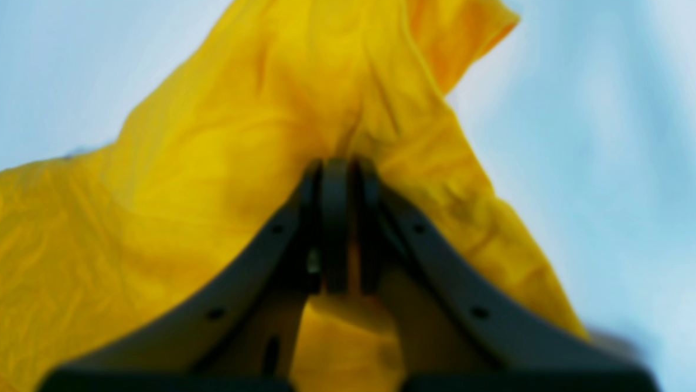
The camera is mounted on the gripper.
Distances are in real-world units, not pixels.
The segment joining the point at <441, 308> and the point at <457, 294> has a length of 0.4 centimetres.
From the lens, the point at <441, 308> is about 6.3 centimetres away.
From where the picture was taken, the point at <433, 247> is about 7.7 centimetres away.
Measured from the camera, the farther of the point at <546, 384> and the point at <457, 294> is the point at <457, 294>.
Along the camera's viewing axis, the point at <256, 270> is 7.0 centimetres out.
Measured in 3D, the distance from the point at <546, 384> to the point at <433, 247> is 4.0 centimetres.
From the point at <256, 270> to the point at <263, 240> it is 1.2 centimetres.
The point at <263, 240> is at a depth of 8.0 centimetres.
